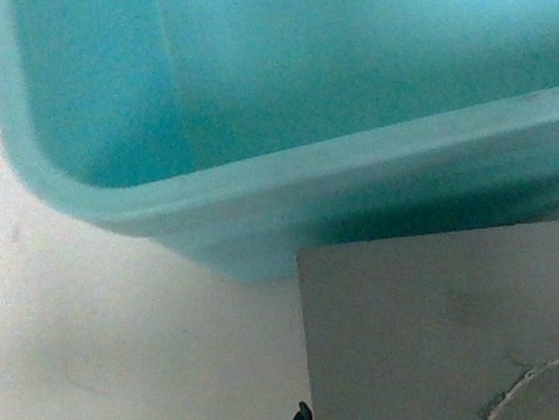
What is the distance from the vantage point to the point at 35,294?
7.10 inches

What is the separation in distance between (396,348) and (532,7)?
14.6 cm

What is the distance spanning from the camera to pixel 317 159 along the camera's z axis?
0.076 meters

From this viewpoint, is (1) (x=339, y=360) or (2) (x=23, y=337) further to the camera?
(2) (x=23, y=337)

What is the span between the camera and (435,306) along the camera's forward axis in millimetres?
90

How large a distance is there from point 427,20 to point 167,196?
143 millimetres

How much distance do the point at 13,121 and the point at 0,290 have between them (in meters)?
0.114

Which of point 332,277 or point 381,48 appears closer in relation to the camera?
point 332,277

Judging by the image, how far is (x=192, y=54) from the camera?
0.197 meters

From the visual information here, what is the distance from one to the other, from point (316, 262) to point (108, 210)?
1.21 inches

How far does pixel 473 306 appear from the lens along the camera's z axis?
3.52 inches

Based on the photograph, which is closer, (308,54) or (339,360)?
(339,360)

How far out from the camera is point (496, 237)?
0.301 ft

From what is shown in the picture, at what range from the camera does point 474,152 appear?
8.1 centimetres

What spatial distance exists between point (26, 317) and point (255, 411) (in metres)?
0.067

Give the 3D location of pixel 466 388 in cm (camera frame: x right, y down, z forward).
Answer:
(2.6, 2.4, 8.7)

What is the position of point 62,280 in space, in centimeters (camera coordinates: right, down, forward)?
(-5.9, 1.9, 18.1)

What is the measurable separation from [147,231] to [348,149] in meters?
0.028

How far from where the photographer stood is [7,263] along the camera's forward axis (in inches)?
7.22

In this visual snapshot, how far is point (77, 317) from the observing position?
178 millimetres

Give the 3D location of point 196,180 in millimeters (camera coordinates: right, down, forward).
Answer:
(-9, -3, 77)
